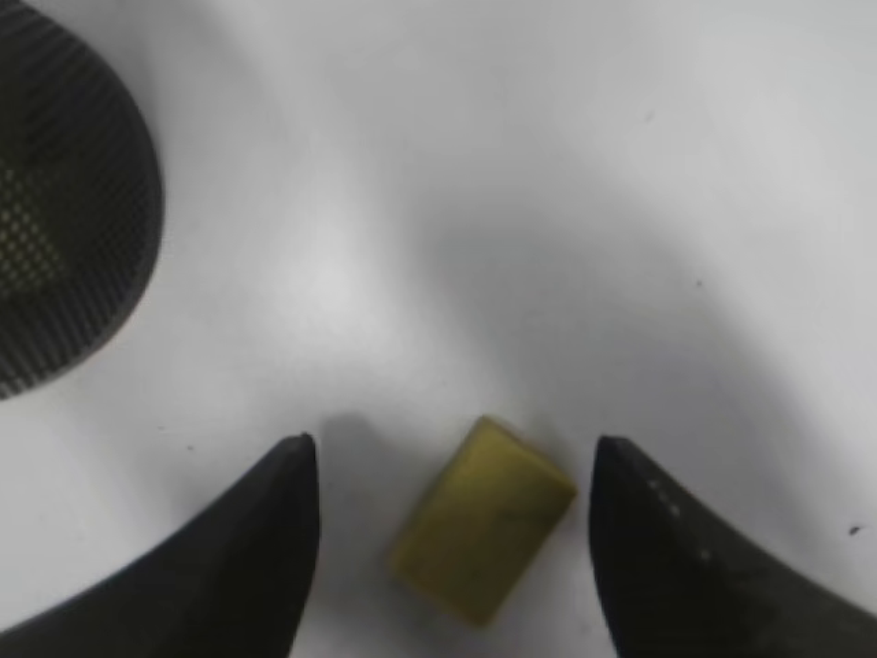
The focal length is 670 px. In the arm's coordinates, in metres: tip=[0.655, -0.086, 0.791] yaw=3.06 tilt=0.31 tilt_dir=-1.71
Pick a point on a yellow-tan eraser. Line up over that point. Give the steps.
Yellow-tan eraser: at (483, 521)
Spot straight below the gripper: (452, 483)
Offset right in the image ≈ 0.007 m
Offset up in the image ≈ -0.007 m
Image right, in the arm's axes = (cos(yaw), sin(yaw)) = (cos(3.06), sin(3.06)) = (-0.997, 0.082)
Image up, in the arm's axes = (-sin(yaw), cos(yaw)) = (-0.082, -0.997)
Move = offset right × image right + offset up × image up = 0.007 × (-0.997, 0.082) + (-0.007) × (-0.082, -0.997) = (-0.006, 0.008) m
Target = tip + move = (0.655, -0.086) + (-0.006, 0.008) = (0.649, -0.078) m
Length of the move = √((-0.006)² + 0.008²) = 0.010 m
Already lined up (within 0.02 m)? 0.010 < 0.02, so yes
